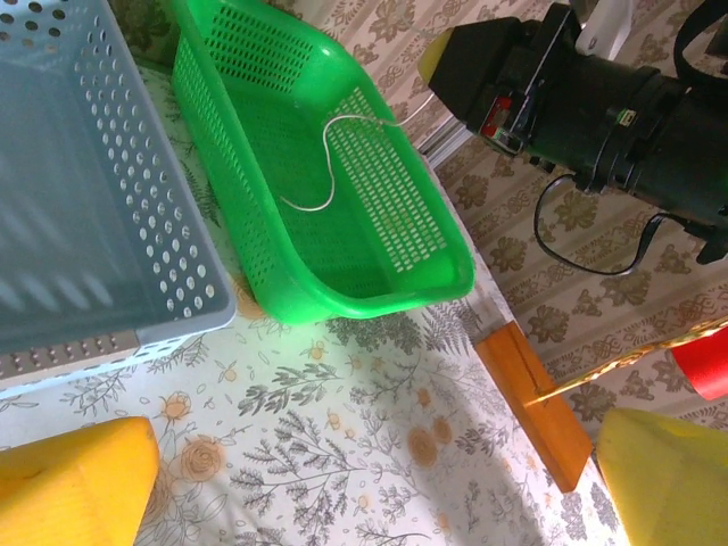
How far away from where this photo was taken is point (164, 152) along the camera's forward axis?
30.0 centimetres

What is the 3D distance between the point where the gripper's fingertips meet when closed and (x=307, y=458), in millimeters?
277

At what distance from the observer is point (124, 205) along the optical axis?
33.3 centimetres

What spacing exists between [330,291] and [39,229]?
7.88 inches

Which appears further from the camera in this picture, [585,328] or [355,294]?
[585,328]

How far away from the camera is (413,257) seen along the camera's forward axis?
1.718 ft

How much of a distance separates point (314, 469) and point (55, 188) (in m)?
0.28

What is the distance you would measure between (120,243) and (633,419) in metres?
0.34

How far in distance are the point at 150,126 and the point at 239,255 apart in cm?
12.6

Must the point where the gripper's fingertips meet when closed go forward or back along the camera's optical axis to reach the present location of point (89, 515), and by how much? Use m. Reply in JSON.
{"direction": "back", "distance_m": 0.020}

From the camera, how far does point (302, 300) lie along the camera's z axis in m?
0.34

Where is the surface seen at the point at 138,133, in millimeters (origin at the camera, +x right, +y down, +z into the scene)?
(-165, -100, 315)

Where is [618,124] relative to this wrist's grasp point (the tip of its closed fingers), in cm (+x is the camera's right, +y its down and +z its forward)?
(11.6, -10.5, 11.3)

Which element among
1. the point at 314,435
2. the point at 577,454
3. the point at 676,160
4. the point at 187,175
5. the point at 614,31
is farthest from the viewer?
the point at 577,454

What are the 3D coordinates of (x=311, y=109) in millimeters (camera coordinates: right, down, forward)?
(-77, -221, 597)

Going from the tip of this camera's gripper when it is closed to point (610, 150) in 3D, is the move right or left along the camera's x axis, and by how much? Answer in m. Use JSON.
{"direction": "right", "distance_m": 0.115}

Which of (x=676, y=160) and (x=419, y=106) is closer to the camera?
(x=676, y=160)

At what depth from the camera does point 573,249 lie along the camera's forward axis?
728mm

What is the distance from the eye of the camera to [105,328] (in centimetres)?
29.1

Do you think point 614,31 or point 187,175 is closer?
point 614,31

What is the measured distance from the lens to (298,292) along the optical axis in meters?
0.33

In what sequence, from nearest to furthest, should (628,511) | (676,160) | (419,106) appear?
(628,511)
(676,160)
(419,106)

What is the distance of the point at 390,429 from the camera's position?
0.42 m

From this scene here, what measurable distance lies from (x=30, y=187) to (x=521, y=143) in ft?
1.07

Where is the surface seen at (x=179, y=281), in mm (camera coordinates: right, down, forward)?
(-128, 5, 300)

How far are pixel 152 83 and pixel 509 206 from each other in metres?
0.59

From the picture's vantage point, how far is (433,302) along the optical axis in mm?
402
